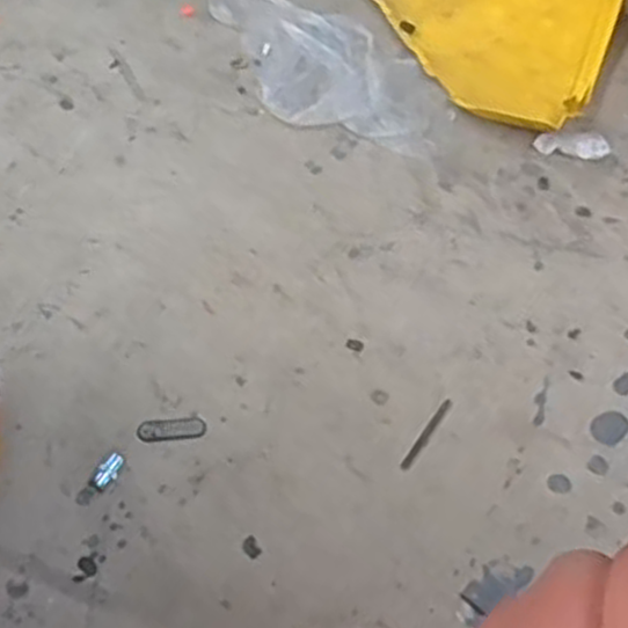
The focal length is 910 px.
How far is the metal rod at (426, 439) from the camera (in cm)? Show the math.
Endpoints: (450, 399), (402, 470)
Physical span ≈ 9.0 cm
Span in the image = √((450 - 402)² + (470 - 399)²) = 86 px
Depth = focal length × physical span / span in the image = 910 × 9.0 / 86 = 95.2 cm
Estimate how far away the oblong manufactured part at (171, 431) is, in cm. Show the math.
Endpoints: (136, 433), (206, 426)
Physical span ≈ 7.5 cm
Span in the image = √((206 - 136)² + (433 - 426)²) = 70 px
Depth = focal length × physical span / span in the image = 910 × 7.5 / 70 = 97.5 cm
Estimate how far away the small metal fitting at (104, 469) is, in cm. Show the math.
Endpoints: (122, 455), (91, 487)
Physical span ≈ 4.5 cm
Span in the image = √((122 - 91)² + (487 - 455)²) = 45 px
Depth = focal length × physical span / span in the image = 910 × 4.5 / 45 = 91.0 cm
